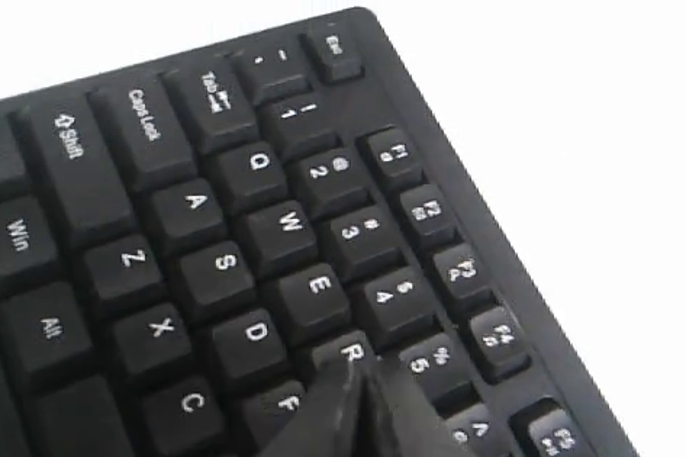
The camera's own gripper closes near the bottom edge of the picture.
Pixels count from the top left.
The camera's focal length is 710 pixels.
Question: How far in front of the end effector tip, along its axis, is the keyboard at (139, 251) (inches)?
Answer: 2.3 in

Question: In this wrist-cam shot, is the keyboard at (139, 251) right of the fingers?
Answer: no

